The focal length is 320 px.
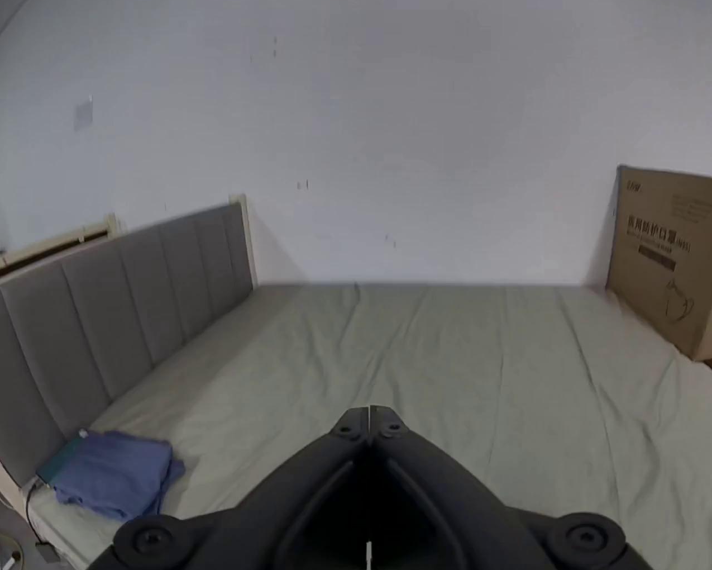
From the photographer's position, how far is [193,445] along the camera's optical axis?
488 mm

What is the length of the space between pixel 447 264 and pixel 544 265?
398 millimetres

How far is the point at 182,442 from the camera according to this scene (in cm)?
49.0

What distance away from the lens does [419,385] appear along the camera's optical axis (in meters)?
0.639

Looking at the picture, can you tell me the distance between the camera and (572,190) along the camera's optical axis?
989mm

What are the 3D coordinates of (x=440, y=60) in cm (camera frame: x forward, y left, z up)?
(91.8, -29.6, 79.6)

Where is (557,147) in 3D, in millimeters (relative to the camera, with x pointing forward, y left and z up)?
(946, -738, 505)

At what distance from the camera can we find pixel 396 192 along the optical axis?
112.1 centimetres

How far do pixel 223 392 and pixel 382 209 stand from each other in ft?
2.711

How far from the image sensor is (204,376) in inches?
27.23

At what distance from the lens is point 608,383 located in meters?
0.537

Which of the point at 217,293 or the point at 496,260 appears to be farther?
the point at 496,260

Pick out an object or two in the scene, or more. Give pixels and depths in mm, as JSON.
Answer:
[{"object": "bed", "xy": [467, 399], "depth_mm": 581}, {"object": "blue shirt", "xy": [114, 473], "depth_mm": 383}, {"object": "grey headboard", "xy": [92, 318], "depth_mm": 541}]

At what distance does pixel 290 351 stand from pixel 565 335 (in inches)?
29.66

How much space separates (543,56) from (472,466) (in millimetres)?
1292

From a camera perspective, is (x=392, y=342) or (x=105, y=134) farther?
(x=105, y=134)

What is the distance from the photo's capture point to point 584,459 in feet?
1.261

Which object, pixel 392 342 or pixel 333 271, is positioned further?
pixel 333 271
